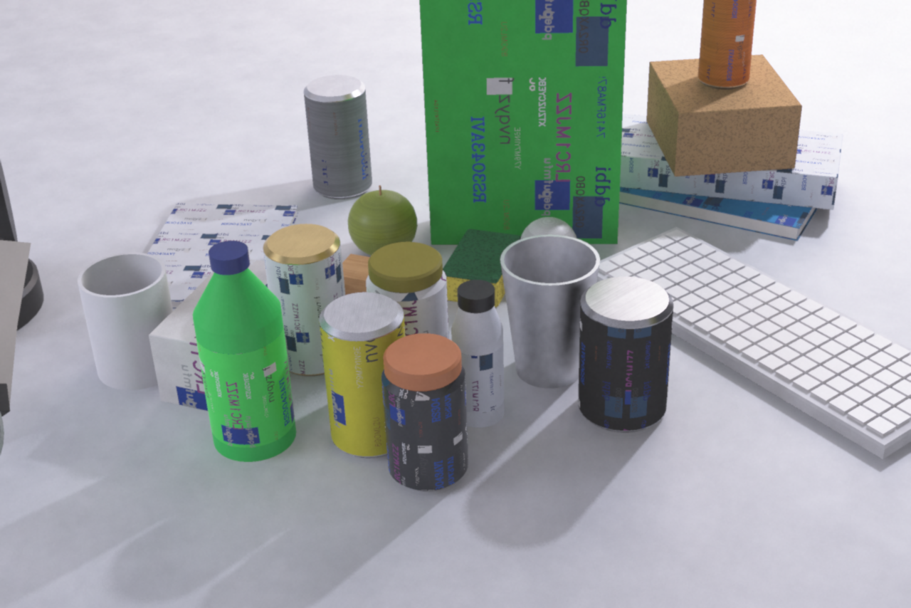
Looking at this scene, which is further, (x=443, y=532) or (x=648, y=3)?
(x=648, y=3)

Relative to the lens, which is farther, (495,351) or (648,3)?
(648,3)

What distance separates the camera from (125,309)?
110.5 centimetres

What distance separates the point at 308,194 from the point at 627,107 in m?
0.429

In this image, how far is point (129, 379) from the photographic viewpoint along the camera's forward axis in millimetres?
1143

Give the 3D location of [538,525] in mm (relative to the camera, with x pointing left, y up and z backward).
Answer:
(-62, -167, -986)

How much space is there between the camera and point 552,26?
1.215 metres

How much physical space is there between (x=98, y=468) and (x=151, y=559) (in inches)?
4.89

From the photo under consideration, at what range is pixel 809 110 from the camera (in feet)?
5.232

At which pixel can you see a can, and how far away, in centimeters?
(358,368), 100.7 centimeters

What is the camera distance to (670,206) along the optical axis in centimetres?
138.4

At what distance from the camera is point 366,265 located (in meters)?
1.237

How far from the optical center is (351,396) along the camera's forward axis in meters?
1.024

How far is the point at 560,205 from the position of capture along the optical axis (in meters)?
1.315

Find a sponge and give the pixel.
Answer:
(477,261)

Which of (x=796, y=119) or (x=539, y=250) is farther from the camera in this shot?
(x=796, y=119)

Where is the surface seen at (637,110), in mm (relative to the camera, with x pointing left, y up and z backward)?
(-224, 238, -1611)

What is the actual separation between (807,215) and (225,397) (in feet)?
2.130

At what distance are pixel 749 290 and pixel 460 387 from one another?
0.370m
